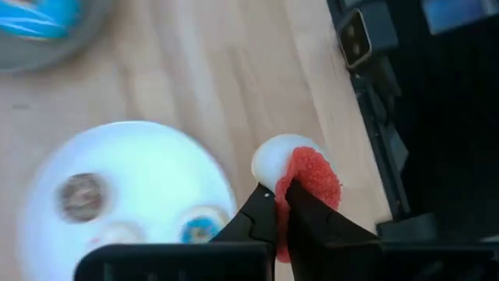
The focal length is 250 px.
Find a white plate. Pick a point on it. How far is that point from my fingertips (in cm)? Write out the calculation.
Where the fingertips would meet: pixel (275, 187), depth ~ 11.0 cm
White plate: pixel (157, 148), depth ~ 24.0 cm
Ahead = object depth - fingertip depth = 24.0 - 11.0 = 13.0 cm
Right of the fingertips ~ -10.0 cm
Down from the fingertips ~ -1.4 cm
Total distance = sqrt(ahead**2 + right**2 + down**2) = sqrt(13.0**2 + (-10.0)**2 + (-1.4)**2) = 16.5 cm
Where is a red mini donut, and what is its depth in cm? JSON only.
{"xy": [316, 179], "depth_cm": 11.4}
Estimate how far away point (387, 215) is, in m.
0.257
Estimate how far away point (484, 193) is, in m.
0.264
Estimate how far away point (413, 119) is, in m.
0.263
